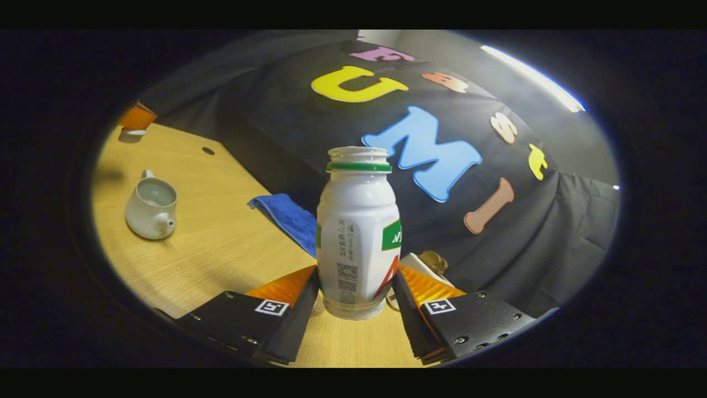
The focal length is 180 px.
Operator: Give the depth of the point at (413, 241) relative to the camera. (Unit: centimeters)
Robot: 55.2 centimeters, roughly.
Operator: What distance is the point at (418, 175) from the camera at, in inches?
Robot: Approximately 20.3 inches.
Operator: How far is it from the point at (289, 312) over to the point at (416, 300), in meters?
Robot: Around 0.069 meters.
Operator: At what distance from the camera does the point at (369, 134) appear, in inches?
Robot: 20.1 inches from the camera.
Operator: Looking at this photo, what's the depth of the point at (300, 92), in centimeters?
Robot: 50.3 centimeters from the camera.
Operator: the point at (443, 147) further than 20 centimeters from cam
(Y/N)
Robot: Y.
